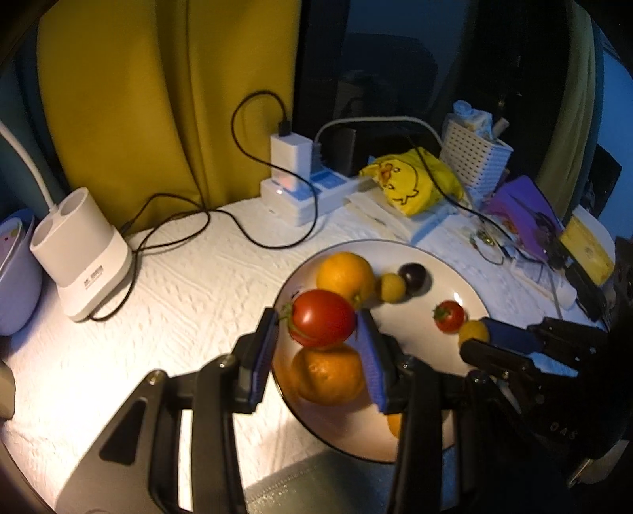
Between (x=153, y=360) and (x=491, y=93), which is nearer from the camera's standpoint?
(x=153, y=360)

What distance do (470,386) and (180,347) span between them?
182mm

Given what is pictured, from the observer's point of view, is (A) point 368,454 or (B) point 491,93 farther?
(B) point 491,93

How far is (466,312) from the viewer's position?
17.9 centimetres

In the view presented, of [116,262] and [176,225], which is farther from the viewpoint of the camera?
[176,225]

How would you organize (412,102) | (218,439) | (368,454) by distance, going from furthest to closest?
(412,102) → (368,454) → (218,439)

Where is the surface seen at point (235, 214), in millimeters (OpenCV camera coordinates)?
(-91, -47, 268)

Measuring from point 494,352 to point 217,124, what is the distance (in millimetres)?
297

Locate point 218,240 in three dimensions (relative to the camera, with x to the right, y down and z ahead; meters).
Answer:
(-0.100, -0.016, 0.237)

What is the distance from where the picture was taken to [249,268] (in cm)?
21.7

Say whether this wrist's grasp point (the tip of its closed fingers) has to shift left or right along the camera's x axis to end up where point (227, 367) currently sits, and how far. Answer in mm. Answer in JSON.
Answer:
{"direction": "left", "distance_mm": 30}

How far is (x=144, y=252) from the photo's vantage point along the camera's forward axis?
0.692 ft

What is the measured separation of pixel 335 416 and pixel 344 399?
22 mm

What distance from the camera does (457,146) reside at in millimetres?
315

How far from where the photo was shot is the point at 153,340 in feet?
0.498

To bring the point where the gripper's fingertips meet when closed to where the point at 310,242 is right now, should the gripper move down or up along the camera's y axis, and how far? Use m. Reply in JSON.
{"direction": "up", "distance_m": 0.048}

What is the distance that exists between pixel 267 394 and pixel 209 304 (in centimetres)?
8.8

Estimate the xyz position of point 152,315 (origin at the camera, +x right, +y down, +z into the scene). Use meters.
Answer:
(-0.137, 0.051, 0.167)

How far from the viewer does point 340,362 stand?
0.121 metres

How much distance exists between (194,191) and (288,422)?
0.839ft

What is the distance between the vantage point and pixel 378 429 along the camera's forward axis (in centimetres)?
12.1

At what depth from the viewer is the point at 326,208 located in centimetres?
27.4

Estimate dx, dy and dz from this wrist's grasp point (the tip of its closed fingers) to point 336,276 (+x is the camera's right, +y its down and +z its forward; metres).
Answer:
(0.015, -0.020, 0.033)

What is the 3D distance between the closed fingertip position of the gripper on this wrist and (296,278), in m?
0.051

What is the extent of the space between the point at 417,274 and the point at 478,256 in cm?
13.6

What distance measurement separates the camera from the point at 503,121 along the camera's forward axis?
0.263 metres

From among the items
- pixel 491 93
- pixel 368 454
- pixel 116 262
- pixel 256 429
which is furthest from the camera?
pixel 491 93
